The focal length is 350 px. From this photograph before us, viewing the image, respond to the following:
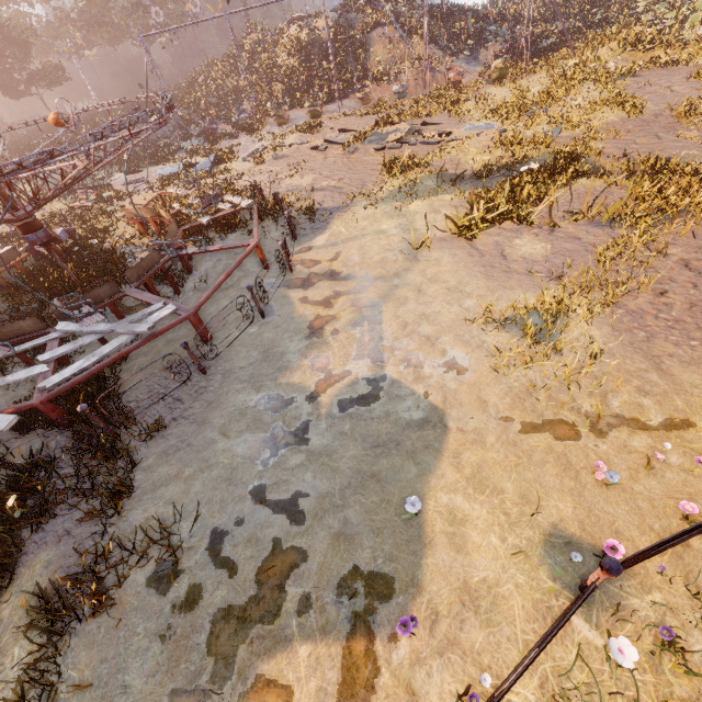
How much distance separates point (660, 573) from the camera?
383cm

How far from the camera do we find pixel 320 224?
11.7m

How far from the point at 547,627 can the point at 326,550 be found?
2.62m

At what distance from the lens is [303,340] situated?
7.85m

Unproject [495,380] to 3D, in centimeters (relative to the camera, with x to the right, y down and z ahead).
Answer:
(251, 50, 610)

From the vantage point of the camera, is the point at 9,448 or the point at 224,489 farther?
the point at 9,448

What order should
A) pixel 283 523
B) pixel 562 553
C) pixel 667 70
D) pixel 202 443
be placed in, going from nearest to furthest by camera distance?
pixel 562 553 < pixel 283 523 < pixel 202 443 < pixel 667 70

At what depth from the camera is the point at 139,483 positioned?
5.98m

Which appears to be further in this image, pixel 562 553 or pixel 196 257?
pixel 196 257

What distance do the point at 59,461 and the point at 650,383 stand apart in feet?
33.9

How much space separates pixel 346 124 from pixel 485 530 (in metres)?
23.7

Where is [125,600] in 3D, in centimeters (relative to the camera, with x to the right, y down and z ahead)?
(-302, 334, 470)

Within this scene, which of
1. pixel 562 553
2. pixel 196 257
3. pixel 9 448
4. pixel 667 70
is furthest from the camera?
pixel 667 70

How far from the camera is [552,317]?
6.70 m

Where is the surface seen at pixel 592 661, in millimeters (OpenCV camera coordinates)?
(2402, 3089, 3486)

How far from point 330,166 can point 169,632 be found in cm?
1630

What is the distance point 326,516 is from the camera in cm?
501

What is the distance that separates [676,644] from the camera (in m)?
3.49

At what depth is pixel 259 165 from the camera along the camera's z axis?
18.8 m

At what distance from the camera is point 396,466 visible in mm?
5340

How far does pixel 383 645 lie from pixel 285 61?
37705 mm

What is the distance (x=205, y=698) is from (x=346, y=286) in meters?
7.70

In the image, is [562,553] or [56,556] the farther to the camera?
[56,556]
